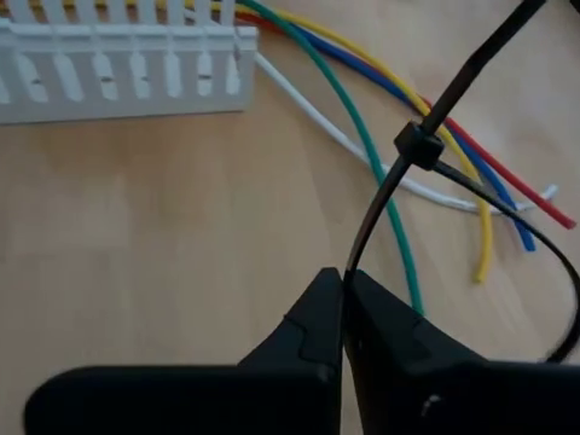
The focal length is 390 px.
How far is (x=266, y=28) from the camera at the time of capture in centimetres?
25.6

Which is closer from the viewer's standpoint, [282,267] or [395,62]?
[282,267]

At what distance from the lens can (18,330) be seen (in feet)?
0.489

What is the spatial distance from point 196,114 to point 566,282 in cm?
22.0

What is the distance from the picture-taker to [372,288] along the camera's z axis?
0.294ft

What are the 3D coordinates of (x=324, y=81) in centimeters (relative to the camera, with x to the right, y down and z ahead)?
(2.1, -8.3, 24.0)

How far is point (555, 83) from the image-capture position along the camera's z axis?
11.41 inches

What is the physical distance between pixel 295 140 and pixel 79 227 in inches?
4.56

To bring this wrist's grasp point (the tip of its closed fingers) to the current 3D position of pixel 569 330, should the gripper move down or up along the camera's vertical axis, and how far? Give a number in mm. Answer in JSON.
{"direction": "down", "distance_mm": 38}

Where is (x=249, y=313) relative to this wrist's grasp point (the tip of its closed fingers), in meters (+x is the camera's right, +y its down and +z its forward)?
(-0.030, 0.022, 0.058)

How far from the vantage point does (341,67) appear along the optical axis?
9.81 inches

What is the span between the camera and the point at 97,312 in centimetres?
15.7

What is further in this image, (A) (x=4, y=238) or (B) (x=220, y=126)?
(B) (x=220, y=126)

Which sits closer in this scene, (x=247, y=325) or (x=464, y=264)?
(x=247, y=325)

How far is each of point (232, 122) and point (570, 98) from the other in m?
0.253

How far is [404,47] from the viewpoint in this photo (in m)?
0.272

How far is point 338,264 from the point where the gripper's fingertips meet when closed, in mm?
78

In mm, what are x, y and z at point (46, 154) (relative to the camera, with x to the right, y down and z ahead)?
(-115, -30, 187)

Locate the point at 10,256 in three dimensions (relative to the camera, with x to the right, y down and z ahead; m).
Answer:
(-0.115, 0.016, 0.162)

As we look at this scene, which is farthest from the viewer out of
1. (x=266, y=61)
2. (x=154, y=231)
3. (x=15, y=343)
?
(x=266, y=61)

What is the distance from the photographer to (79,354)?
0.148 metres

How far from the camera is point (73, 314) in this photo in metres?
0.155

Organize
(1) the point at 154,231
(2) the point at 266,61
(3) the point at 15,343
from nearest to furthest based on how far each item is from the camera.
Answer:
(3) the point at 15,343, (1) the point at 154,231, (2) the point at 266,61

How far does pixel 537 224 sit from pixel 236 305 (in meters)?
0.178

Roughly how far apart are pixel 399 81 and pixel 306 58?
0.060m

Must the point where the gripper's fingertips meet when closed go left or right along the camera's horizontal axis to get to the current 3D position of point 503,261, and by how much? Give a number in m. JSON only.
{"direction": "right", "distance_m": 0.101}

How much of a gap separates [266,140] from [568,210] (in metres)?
0.186
